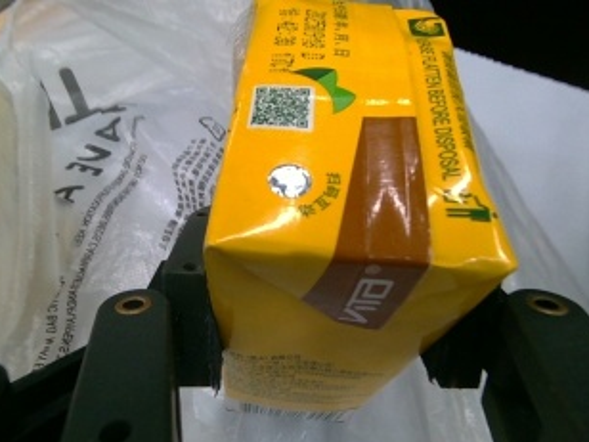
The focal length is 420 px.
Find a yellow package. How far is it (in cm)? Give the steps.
Pixel: (358, 251)
Opposite edges: (215, 198), (501, 225)
Size in pixels = √((501 − 215)² + (225 − 198)²) = 287 px
Actual size ≈ 4.2 cm
Depth = focal length × actual size / size in pixels = 420 × 4.2 / 287 = 6.1 cm
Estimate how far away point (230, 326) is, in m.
0.077
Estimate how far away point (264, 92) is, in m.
0.073
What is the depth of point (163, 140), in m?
0.204
